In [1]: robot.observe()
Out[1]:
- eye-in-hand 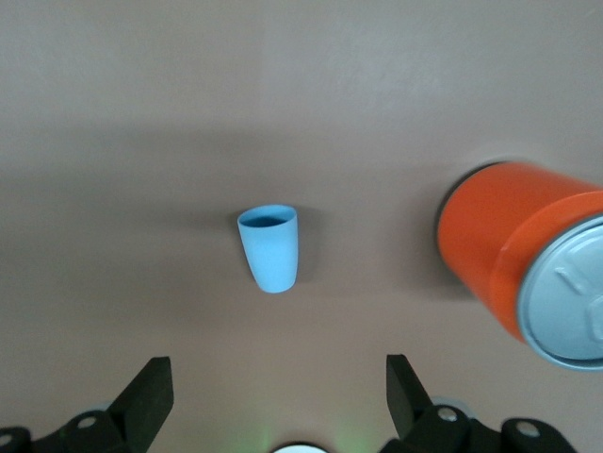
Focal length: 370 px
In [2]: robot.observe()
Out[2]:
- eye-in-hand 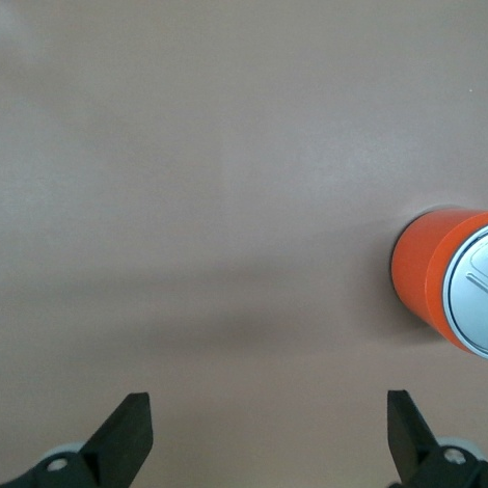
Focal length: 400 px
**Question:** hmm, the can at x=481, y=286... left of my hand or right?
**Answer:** right

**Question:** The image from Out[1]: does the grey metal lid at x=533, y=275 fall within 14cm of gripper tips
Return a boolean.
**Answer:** false

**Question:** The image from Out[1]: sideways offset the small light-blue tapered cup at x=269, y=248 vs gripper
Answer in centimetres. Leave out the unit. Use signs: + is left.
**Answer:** +3.0

